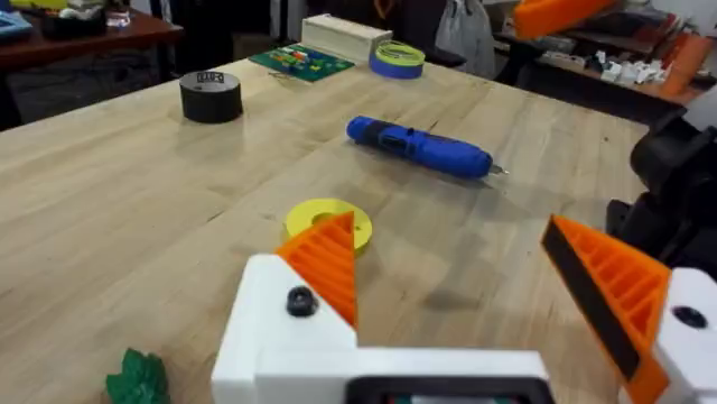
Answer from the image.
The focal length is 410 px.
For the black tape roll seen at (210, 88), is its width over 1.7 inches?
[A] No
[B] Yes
[B] Yes
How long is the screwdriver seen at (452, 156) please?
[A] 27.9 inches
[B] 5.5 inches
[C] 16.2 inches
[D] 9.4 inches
[D] 9.4 inches
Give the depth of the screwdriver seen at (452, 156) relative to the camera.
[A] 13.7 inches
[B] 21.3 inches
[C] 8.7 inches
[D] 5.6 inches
[B] 21.3 inches
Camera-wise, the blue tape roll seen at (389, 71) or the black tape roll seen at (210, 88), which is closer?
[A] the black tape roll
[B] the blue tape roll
[A] the black tape roll
